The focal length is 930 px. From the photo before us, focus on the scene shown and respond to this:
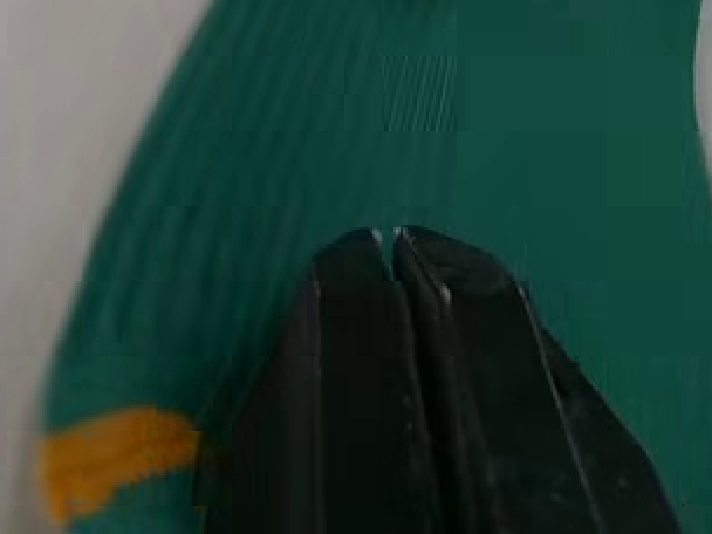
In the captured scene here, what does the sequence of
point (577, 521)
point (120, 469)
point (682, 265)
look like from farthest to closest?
point (682, 265) > point (120, 469) > point (577, 521)

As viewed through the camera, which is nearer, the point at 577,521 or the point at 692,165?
the point at 577,521

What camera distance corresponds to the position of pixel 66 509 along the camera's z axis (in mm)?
85

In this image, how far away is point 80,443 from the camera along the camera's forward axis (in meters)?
0.086

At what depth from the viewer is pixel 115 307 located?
9.3cm

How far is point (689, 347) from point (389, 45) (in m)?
0.052

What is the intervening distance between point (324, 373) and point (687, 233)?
7.0cm

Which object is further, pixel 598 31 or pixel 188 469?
pixel 598 31

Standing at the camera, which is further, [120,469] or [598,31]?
[598,31]

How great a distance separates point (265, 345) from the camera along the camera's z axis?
0.308ft

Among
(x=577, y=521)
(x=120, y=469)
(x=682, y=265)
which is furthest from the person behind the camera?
(x=682, y=265)

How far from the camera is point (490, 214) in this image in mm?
112

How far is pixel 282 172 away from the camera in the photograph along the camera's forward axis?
10.7cm

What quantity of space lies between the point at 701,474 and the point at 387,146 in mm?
52

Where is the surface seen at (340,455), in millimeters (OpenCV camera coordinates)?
(-1, 12, 63)

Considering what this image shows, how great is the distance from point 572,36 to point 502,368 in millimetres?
73

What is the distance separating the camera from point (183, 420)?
88 mm

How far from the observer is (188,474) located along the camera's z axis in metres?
0.085

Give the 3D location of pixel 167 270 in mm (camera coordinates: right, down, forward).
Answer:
(-20, 0, 96)

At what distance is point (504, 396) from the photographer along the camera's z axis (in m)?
0.068

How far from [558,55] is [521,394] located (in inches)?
2.78

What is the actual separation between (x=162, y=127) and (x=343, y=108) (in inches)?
0.88

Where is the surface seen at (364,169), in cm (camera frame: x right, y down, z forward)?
(0.1, -1.2, 11.0)
